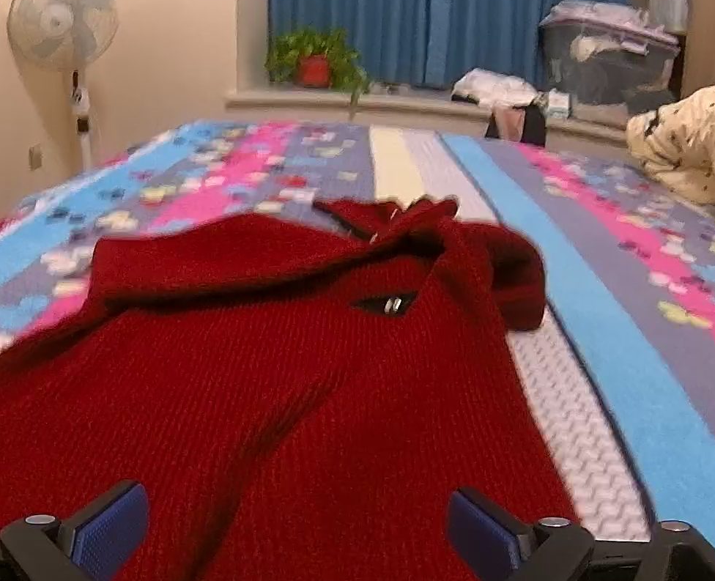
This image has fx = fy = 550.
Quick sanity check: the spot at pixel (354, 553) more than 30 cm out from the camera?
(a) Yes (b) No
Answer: (b)
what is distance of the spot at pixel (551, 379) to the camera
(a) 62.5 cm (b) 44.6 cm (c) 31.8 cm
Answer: (b)
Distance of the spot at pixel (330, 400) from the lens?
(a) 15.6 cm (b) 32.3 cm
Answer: (b)
